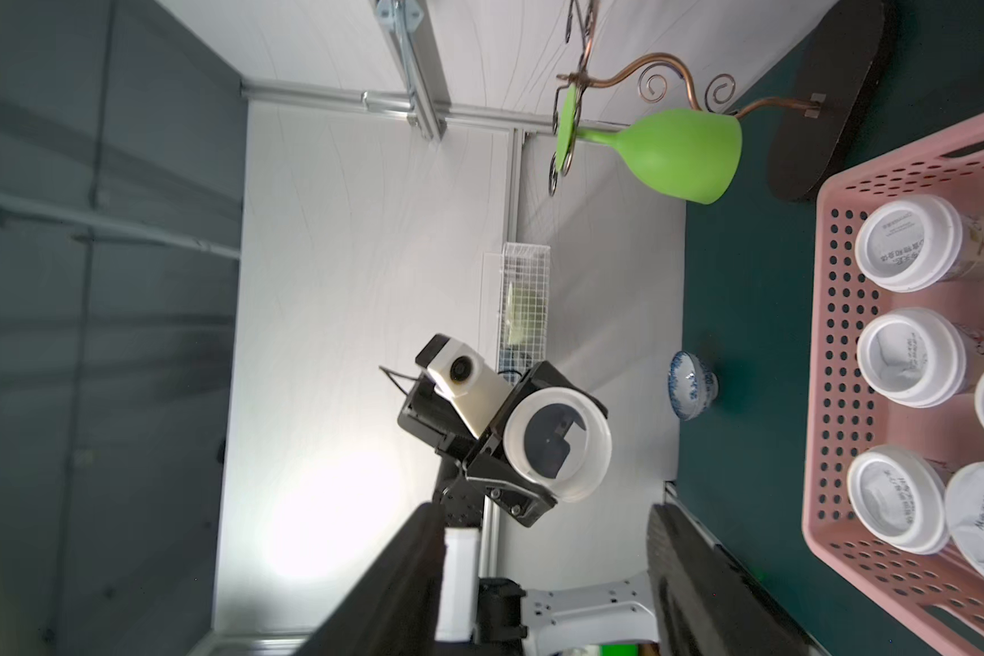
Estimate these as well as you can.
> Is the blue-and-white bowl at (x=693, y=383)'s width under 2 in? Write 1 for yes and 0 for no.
0
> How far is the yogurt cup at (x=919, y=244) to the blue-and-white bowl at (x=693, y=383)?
about 40 cm
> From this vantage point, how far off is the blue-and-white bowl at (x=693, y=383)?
about 64 cm
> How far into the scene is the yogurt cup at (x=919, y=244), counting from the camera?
about 28 cm
